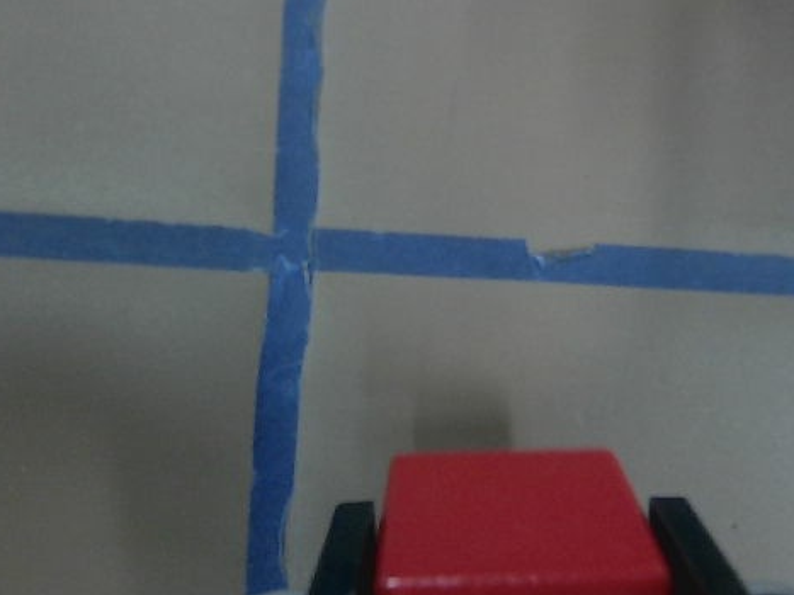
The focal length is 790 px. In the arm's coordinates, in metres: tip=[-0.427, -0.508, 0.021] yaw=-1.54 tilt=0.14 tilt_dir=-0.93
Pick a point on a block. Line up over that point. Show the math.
Block: pixel (521, 555)
Spot straight below the gripper: (509, 542)
Offset right in the image ≈ -0.003 m
Offset up in the image ≈ 0.009 m
Image right, in the arm's axes = (cos(yaw), sin(yaw)) = (cos(-1.54), sin(-1.54)) = (0.031, -1.000)
Image up, in the arm's axes = (-sin(yaw), cos(yaw)) = (1.000, 0.031)
Move = offset right × image right + offset up × image up = -0.003 × (0.031, -1.000) + 0.009 × (1.000, 0.031) = (0.009, 0.003) m
New position = tip + move = (-0.427, -0.508) + (0.009, 0.003) = (-0.418, -0.505) m
Length of the move = √(0.009² + 0.003²) = 0.009 m
Lined up already (within 0.02 m)? 0.009 < 0.02, so yes
